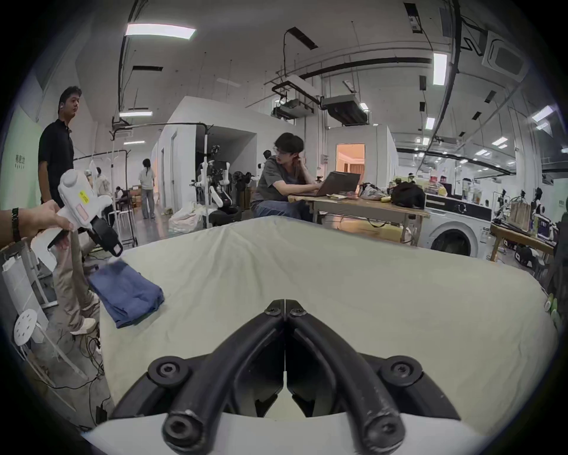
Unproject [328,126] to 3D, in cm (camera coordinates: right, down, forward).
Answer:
(174.3, -398.4, 572.7)

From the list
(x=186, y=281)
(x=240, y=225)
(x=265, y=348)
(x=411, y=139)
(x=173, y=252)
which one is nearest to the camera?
(x=265, y=348)

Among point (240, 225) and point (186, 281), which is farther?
point (240, 225)

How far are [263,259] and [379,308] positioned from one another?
1.294ft

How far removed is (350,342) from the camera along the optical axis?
24.6cm

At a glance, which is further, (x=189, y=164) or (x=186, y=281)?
(x=189, y=164)

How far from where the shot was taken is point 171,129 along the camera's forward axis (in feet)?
11.442

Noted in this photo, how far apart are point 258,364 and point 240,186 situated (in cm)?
480.1

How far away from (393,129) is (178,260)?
8392 millimetres

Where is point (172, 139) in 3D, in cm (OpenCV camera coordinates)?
(-304.8, -241.8, 351.4)

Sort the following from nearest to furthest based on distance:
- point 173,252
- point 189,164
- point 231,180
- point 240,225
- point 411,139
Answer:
1. point 173,252
2. point 240,225
3. point 189,164
4. point 231,180
5. point 411,139

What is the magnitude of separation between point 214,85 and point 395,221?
21.987 feet

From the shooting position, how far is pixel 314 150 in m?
5.614

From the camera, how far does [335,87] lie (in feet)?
15.680

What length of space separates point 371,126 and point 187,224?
250.15 inches

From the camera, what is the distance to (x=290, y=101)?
447.2cm

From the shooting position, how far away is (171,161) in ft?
12.194

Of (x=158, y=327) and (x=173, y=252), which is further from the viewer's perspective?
(x=173, y=252)

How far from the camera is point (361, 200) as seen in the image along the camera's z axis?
1064 mm

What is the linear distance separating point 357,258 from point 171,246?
77.1cm

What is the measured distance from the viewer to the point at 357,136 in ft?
16.813

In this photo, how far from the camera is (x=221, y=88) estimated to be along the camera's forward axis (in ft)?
14.418

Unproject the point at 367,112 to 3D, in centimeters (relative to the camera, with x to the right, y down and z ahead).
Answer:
(323.0, -445.0, 495.7)
